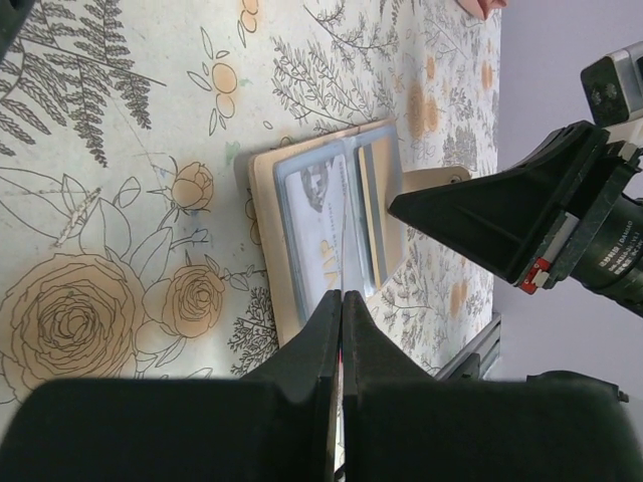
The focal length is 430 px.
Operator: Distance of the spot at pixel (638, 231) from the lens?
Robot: 22.9 cm
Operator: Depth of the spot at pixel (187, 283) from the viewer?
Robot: 15.2 cm
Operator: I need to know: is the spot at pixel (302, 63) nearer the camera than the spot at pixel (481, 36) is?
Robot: yes
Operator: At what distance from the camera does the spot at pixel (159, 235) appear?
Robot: 14.2 cm
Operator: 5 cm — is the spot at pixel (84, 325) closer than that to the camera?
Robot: no
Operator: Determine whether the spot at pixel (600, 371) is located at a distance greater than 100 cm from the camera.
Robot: no
